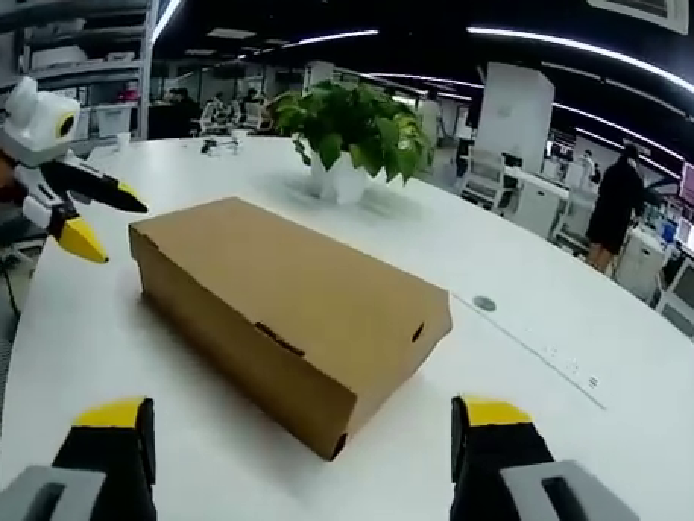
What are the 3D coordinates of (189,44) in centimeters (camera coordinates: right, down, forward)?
(-306.7, -451.0, 489.9)

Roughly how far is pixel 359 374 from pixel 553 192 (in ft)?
10.055

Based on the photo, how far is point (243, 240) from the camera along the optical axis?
296 millimetres

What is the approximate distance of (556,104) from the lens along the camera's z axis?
183.48 inches

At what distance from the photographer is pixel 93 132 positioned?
5.381 feet

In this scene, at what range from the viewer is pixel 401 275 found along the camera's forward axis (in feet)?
0.944

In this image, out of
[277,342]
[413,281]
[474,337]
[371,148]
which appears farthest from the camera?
[371,148]

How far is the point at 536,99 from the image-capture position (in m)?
4.266

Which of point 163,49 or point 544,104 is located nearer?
point 544,104

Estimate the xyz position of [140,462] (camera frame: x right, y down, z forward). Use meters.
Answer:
(-0.053, 0.056, 0.060)

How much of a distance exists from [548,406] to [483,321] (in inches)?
6.26

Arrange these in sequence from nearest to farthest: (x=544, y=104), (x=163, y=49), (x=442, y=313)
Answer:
(x=442, y=313) → (x=544, y=104) → (x=163, y=49)

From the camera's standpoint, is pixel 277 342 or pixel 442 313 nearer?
pixel 277 342

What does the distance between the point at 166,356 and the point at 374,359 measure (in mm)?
199

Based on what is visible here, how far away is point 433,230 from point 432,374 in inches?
17.77

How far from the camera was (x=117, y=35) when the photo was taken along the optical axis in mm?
2076

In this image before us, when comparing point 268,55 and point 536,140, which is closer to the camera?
point 536,140

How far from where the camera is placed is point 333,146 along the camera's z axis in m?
0.606

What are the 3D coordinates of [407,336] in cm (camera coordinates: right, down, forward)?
(4.3, 5.2, 21.4)

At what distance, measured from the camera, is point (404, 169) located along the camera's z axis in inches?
26.77

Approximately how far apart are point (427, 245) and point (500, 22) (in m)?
4.228

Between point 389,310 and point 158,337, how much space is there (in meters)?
0.225

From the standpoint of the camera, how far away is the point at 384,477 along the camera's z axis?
7.78 inches
